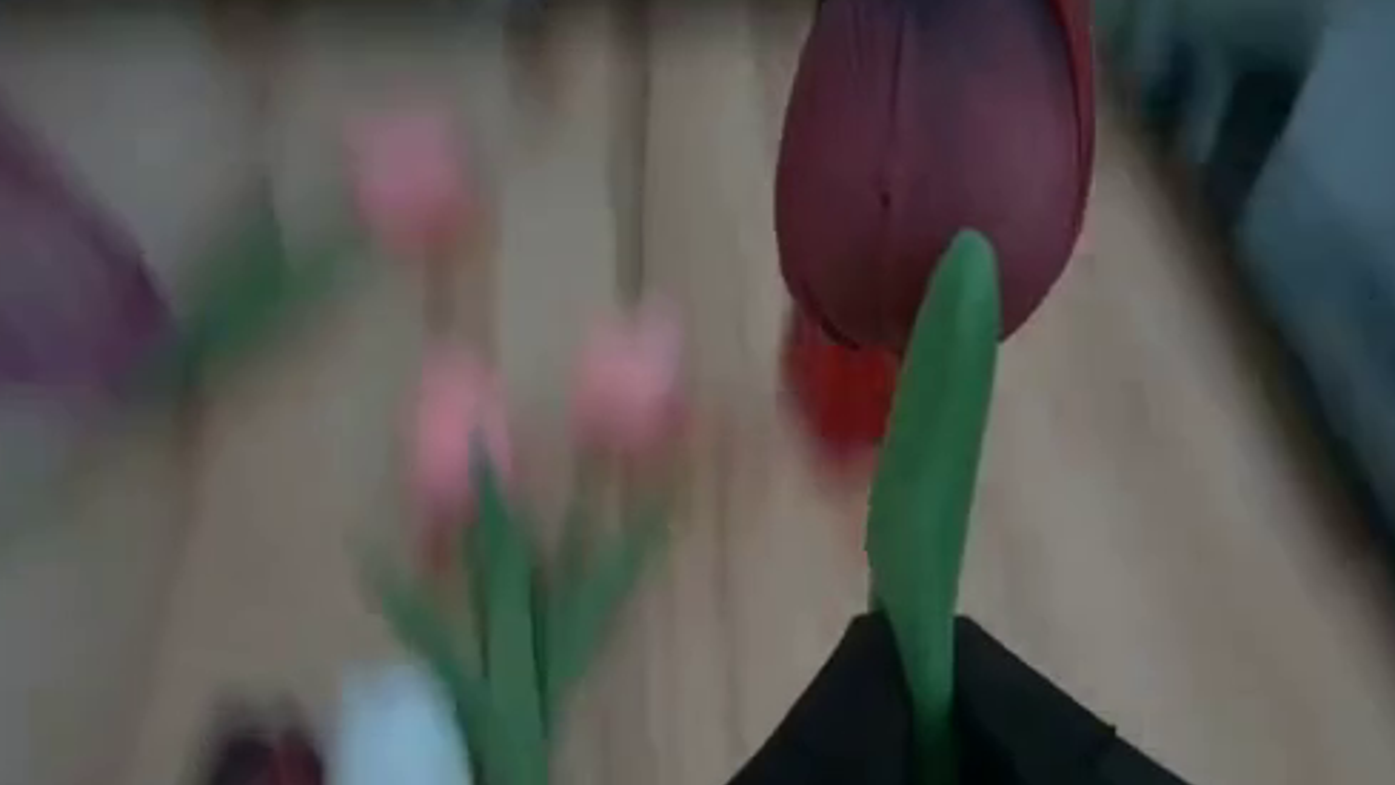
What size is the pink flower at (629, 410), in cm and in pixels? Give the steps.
Real size ≈ 4.7 cm
Opposite edges: (629, 326), (629, 458)
Apparent size = 458 - 326 = 132 px
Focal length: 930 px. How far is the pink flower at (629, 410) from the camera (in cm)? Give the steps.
Depth = focal length · real size / apparent size = 930 · 4.7 / 132 = 33.1 cm
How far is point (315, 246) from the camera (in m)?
0.355
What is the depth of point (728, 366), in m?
0.343
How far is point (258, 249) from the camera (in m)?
0.347
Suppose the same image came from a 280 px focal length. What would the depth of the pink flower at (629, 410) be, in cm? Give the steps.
Depth = focal length · real size / apparent size = 280 · 4.7 / 132 = 10.0 cm
